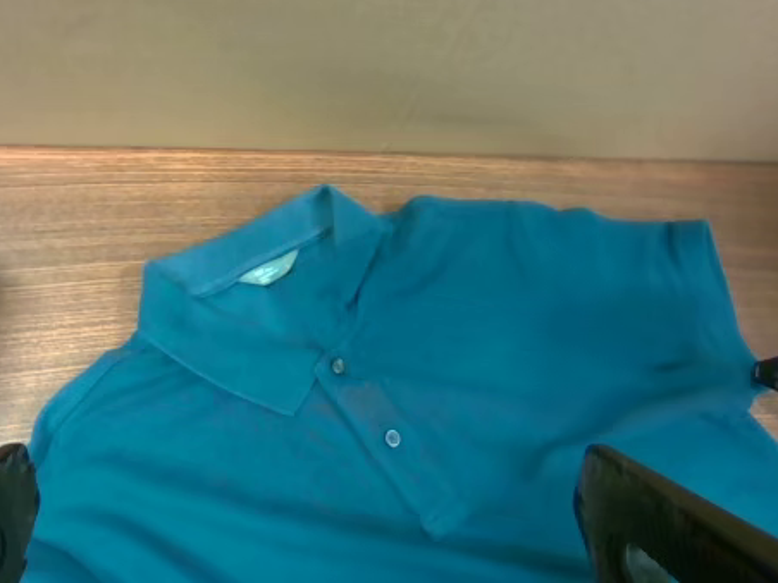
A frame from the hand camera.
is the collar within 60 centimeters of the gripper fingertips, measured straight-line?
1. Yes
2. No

1

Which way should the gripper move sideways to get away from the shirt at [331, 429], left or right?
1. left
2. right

1

